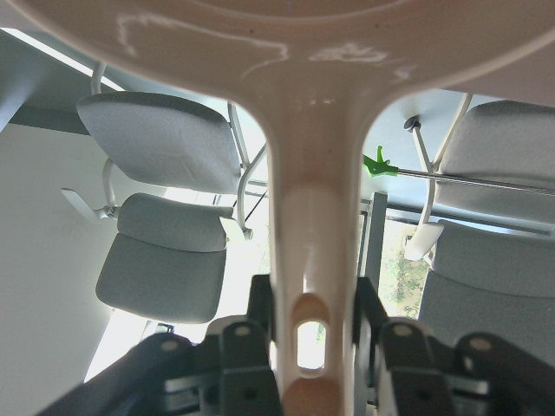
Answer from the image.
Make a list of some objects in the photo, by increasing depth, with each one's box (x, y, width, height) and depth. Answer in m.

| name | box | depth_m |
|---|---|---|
| gray office chair | [419, 221, 136, 144] | 1.243 |
| gray office chair | [77, 65, 187, 258] | 1.379 |

